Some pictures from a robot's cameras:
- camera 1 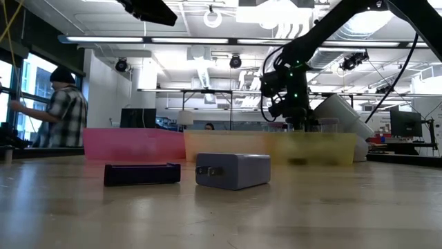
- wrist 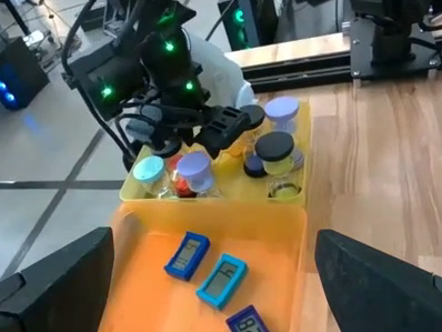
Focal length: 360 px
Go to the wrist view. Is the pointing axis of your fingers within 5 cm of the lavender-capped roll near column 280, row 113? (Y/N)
N
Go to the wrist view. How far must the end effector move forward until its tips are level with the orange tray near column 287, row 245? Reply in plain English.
About 29.5 cm along the axis.
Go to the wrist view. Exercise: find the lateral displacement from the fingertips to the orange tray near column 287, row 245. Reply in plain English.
11.0 cm to the right, approximately.
